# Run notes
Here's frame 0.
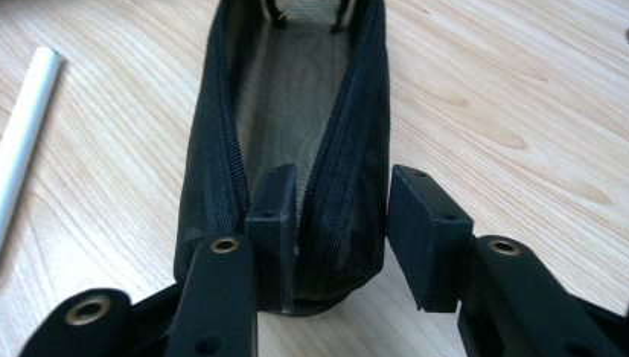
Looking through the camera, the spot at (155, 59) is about 21.7 cm away.
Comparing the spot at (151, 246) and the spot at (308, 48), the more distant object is the spot at (308, 48).
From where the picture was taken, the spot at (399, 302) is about 14.9 cm away.
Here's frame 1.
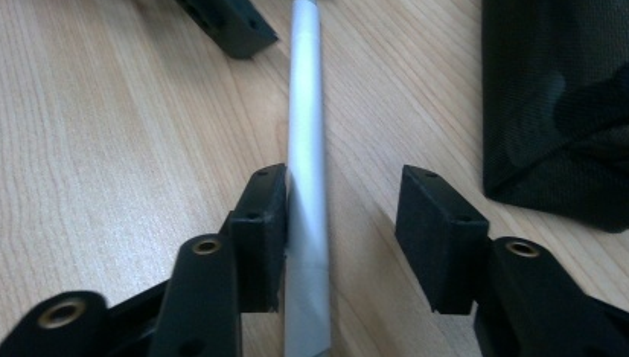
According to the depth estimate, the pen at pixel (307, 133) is 10.1 cm from the camera.
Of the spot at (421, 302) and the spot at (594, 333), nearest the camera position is the spot at (594, 333).
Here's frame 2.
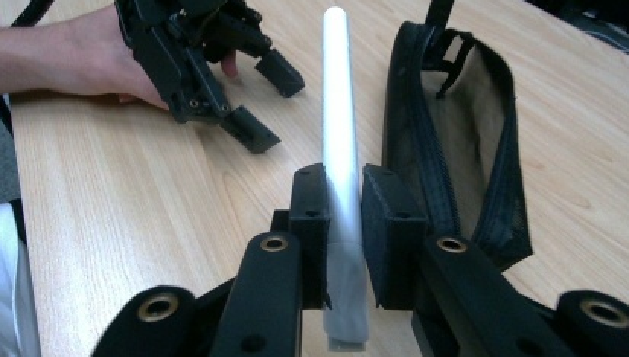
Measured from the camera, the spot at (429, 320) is 7.4 cm away.
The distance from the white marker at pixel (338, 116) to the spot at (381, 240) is 7.2 cm.
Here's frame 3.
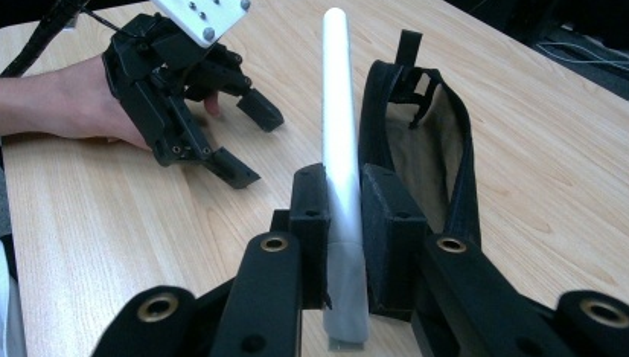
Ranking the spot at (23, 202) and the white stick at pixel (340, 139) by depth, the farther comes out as the spot at (23, 202).
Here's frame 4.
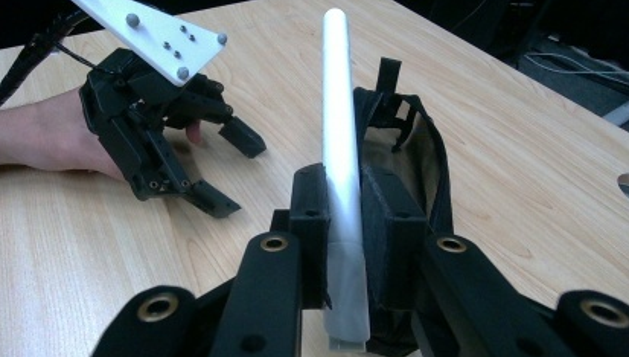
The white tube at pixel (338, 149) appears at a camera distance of 12.7 cm.
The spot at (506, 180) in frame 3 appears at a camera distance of 29.9 cm.
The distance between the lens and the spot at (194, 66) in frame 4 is 20.2 cm.
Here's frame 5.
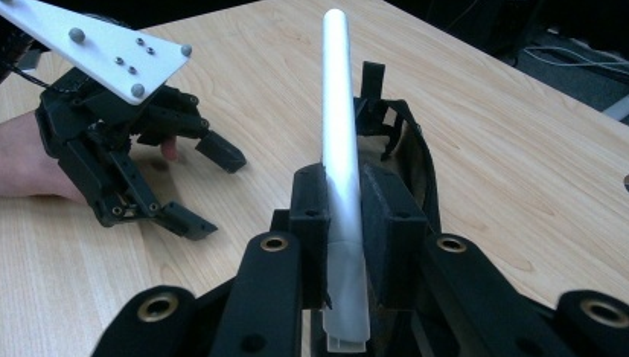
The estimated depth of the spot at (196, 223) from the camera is 23.1 cm.
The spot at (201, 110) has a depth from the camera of 35.3 cm.
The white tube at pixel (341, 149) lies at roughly 12.7 cm from the camera.
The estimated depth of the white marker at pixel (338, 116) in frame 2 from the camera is 14.0 cm.
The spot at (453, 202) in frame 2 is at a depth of 15.7 cm.
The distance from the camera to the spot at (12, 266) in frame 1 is 10.0 cm.
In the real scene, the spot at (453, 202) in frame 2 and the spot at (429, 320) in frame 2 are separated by 9.4 cm, point to point.
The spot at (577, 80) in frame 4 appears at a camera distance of 166.4 cm.
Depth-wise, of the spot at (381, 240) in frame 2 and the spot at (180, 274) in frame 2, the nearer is the spot at (381, 240) in frame 2.
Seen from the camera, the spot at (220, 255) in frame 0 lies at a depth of 6.8 cm.
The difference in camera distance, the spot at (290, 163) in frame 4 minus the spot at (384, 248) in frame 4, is 23.6 cm.
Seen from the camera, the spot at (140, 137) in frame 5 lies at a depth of 27.0 cm.
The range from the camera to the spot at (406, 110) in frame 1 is 13.4 cm.
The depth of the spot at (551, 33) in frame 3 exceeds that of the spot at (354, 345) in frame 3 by 175.7 cm.
